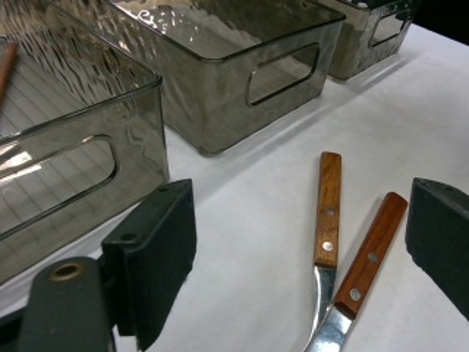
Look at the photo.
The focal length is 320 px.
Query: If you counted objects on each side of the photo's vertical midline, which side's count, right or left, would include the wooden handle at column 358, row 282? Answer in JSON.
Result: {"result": "right"}
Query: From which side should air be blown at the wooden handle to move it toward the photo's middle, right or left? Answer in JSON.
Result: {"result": "right"}
